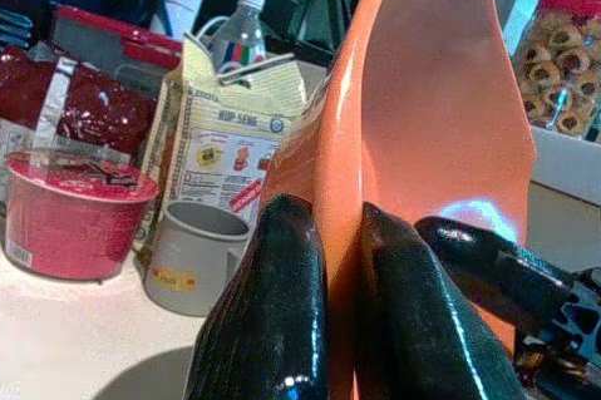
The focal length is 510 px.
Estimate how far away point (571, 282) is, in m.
0.203
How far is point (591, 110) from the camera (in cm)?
48.3
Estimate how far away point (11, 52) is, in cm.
51.4
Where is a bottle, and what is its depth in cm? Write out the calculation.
Position in the image: (237, 43)
Edge pixels: (216, 32), (261, 31)
Apparent size = sqrt((261 - 216)**2 + (32 - 31)**2) = 45 px
Physical size ~ 5.2 cm
Distance = focal length * physical size / apparent size = 510 * 5.2 / 45 = 58.9 cm
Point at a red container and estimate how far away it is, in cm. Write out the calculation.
Position in the image: (75, 206)
Edge pixels: (7, 206), (137, 228)
Apparent size = sqrt((137 - 7)**2 + (228 - 206)**2) = 132 px
Physical size ~ 10.6 cm
Distance = focal length * physical size / apparent size = 510 * 10.6 / 132 = 41.0 cm
